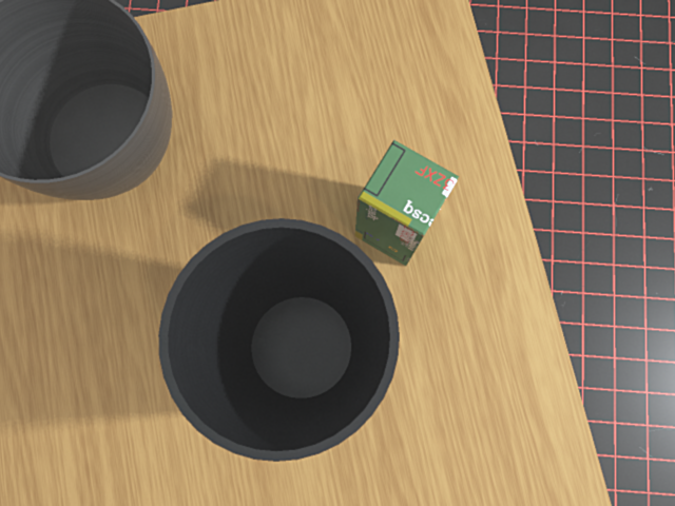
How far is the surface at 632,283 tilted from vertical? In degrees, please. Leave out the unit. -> 90
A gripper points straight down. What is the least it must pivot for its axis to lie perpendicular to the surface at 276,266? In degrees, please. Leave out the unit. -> 84
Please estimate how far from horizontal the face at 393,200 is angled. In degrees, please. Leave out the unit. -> 0
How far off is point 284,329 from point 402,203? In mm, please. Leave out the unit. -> 95
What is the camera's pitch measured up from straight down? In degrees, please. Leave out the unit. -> 11
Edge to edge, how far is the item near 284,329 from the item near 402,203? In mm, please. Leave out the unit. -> 25
